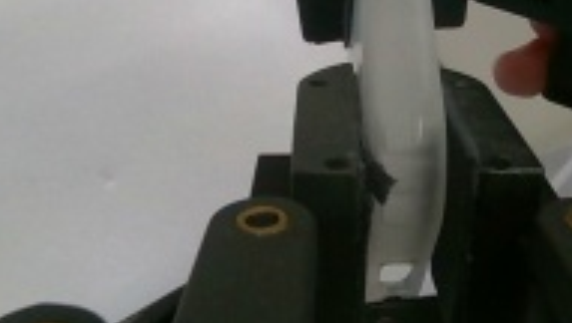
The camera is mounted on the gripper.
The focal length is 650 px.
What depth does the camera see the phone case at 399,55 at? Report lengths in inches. 3.6 in
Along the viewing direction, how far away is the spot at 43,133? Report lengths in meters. 0.236 m
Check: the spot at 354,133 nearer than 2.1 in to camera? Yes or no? no
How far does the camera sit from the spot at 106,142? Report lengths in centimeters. 24.5 cm
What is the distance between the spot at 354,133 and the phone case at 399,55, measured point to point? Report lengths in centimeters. 1.4 cm
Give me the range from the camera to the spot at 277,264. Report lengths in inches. 2.7 in
